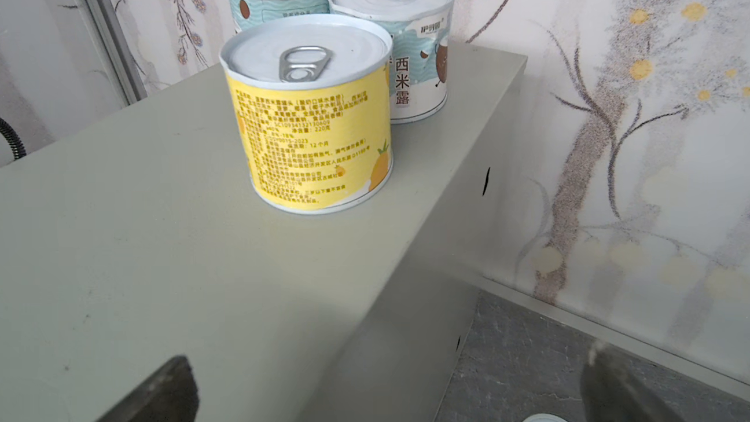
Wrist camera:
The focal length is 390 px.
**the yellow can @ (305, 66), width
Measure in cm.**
Best guess: 6.4 centimetres.

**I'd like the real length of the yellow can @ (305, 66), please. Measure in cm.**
around 9.6 centimetres

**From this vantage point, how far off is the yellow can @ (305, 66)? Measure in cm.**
About 16.1 centimetres from the camera.

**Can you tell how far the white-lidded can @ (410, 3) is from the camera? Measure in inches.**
8.9 inches.

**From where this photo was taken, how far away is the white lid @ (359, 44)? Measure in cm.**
18.1 centimetres.

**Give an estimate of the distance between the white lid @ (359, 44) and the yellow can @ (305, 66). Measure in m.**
Just about 0.032 metres.

